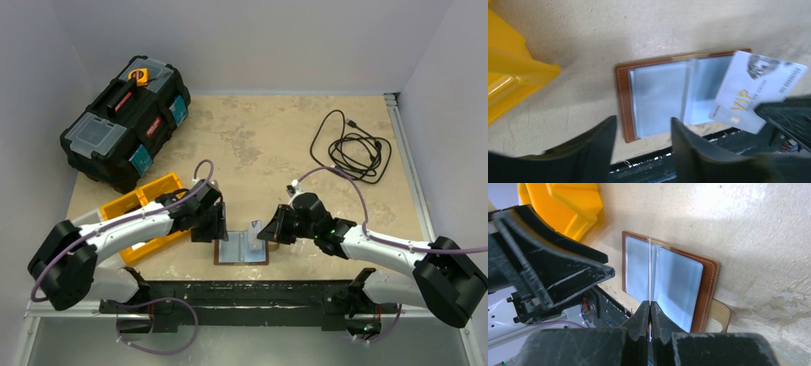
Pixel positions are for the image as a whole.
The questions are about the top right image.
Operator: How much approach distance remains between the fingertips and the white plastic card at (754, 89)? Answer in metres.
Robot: Roughly 0.023 m
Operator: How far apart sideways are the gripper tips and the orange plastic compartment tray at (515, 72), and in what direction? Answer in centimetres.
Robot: Left by 5.9 cm
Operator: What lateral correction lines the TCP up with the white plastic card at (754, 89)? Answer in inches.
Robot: Right by 4.1 in
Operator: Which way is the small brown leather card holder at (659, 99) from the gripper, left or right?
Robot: Right
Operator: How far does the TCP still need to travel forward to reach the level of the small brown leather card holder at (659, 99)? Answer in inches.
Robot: Roughly 1.3 in
